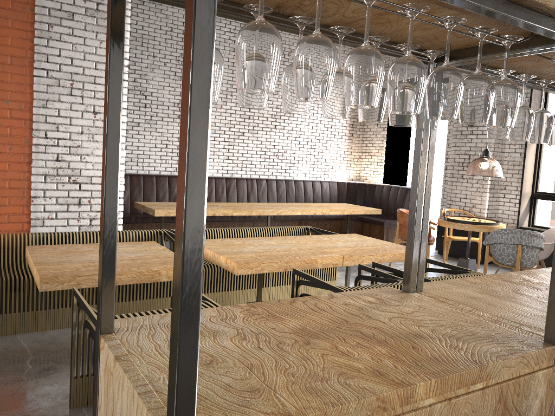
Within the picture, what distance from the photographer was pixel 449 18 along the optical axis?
1279 millimetres

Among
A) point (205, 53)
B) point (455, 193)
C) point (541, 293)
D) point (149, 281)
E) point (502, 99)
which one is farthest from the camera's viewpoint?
point (455, 193)

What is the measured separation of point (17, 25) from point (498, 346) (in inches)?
179

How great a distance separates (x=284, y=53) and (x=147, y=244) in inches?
266

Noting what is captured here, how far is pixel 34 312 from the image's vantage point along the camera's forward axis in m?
3.92

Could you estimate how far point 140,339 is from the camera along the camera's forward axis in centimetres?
127

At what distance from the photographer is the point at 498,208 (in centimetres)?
816

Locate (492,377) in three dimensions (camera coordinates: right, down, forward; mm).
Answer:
(567, 473, 1268)

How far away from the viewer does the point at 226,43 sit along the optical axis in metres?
9.09

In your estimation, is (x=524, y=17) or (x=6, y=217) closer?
(x=524, y=17)

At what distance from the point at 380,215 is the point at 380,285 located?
6657mm

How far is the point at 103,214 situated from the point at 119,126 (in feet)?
0.77

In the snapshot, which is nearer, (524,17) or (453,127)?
(524,17)

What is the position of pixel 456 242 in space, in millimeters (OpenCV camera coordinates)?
(3143, 776, 8431)

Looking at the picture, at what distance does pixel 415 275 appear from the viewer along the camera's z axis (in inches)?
75.6

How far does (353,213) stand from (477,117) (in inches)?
274

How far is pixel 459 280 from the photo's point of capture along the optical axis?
7.16 ft

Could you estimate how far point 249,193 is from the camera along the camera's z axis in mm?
9086

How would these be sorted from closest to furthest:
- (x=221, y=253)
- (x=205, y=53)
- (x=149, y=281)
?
1. (x=205, y=53)
2. (x=149, y=281)
3. (x=221, y=253)

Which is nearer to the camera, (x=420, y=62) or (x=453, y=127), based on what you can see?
(x=420, y=62)

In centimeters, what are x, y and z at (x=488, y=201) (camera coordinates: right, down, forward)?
(351, 5, 800)

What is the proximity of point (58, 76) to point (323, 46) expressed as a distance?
13.4 ft

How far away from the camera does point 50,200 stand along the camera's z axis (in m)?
4.51
